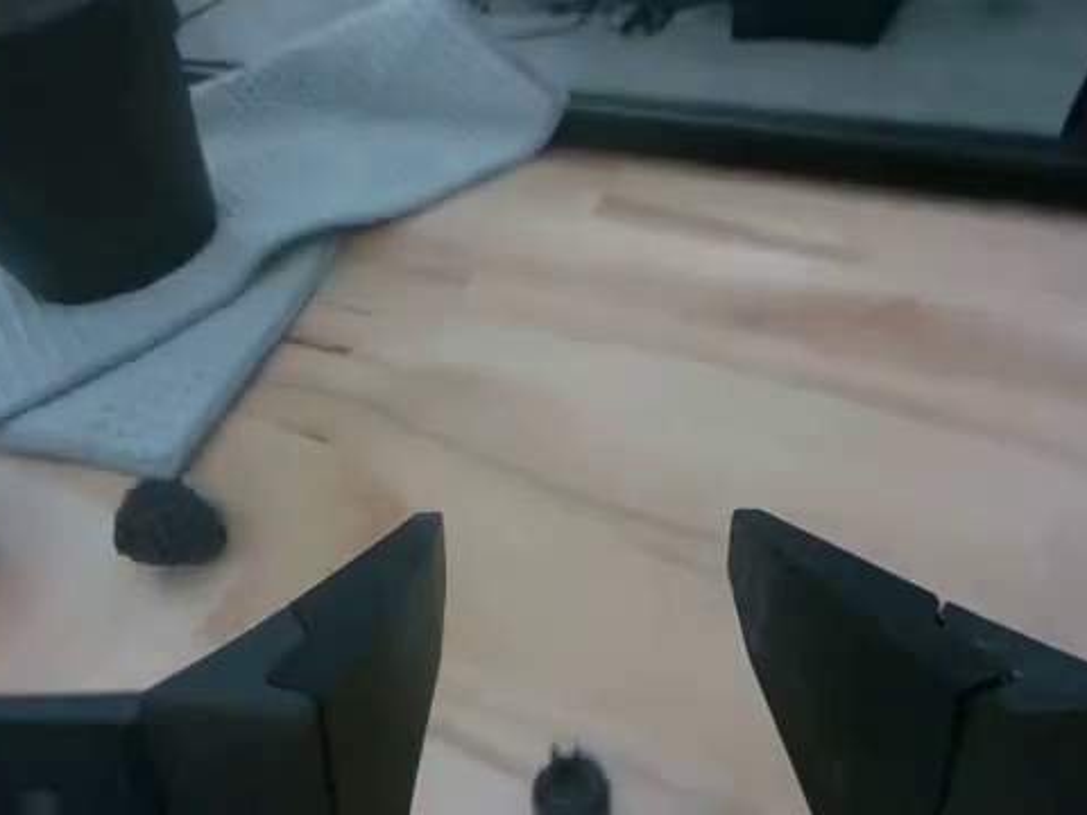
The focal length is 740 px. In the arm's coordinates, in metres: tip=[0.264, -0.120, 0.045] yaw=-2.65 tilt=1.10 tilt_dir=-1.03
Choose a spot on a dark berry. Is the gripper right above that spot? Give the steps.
Dark berry: pixel (173, 521)
Where the gripper would land: (596, 707)
Gap right in the picture ≈ -0.104 m
Gap up in the picture ≈ 0.045 m
Picture right, in the arm's axes = (cos(yaw), sin(yaw)) = (cos(-2.65), sin(-2.65)) = (-0.882, -0.472)
Picture up, in the arm's axes = (-sin(yaw), cos(yaw)) = (0.472, -0.882)
Move = gap right × picture right + gap up × picture up = -0.104 × (-0.882, -0.472) + 0.045 × (0.472, -0.882) = (0.113, 0.009) m
New position = tip + move = (0.264, -0.120) + (0.113, 0.009) = (0.377, -0.111) m
Length of the move = √(0.113² + 0.009²) = 0.113 m
Lined up (within 0.02 m)? 0.113 ≥ 0.02, so no
